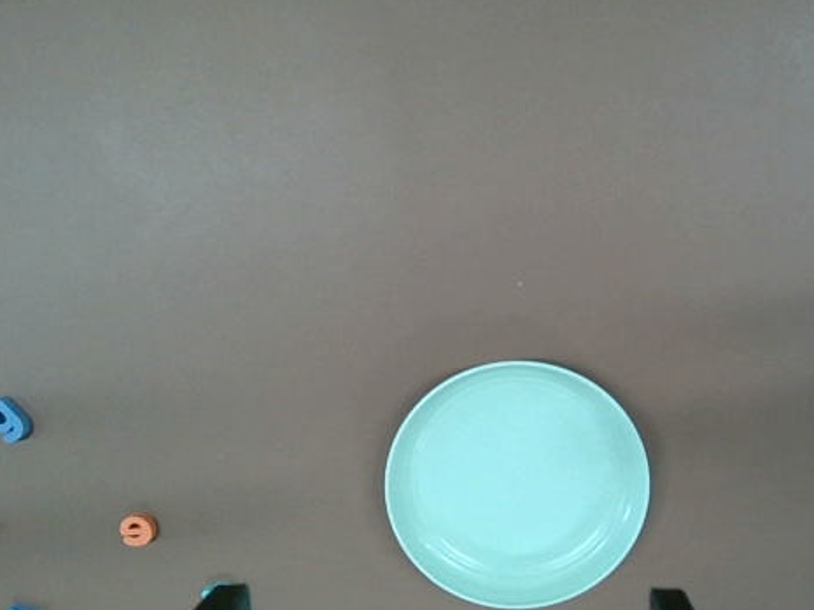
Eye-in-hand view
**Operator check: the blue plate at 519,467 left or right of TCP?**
right

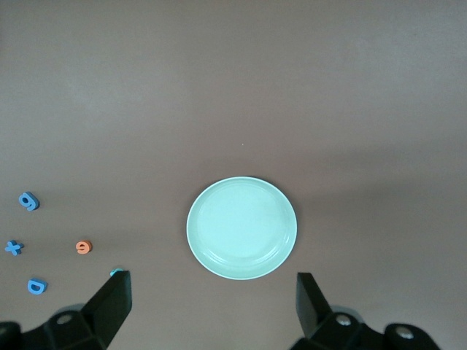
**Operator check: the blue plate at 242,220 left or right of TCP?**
right

